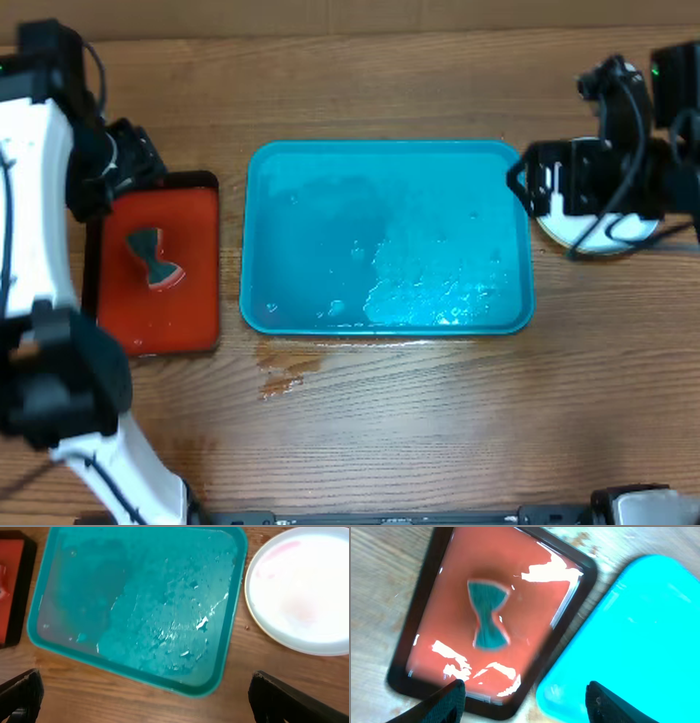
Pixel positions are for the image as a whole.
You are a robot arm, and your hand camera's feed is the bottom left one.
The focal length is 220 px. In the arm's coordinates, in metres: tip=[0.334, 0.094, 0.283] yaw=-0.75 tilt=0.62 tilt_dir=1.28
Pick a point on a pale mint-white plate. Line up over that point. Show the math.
Pale mint-white plate: at (307, 586)
Going straight down, the gripper lands at: (196, 642)
Offset right in the picture ≈ 0.167 m
Offset up in the picture ≈ 0.088 m
Picture right, in the arm's axes = (cos(yaw), sin(yaw)) = (cos(-0.75), sin(-0.75)) = (0.732, -0.682)
Picture up, in the arm's axes = (-sin(yaw), cos(yaw)) = (0.682, 0.732)
Move = offset right × picture right + offset up × picture up = 0.167 × (0.732, -0.682) + 0.088 × (0.682, 0.732) = (0.182, -0.049) m
New position = tip + move = (0.334, 0.094) + (0.182, -0.049) = (0.516, 0.045) m
Length of the move = √(0.182² + (-0.049)²) = 0.188 m
Lined up already (within 0.02 m)? 0.188 ≥ 0.02, so no
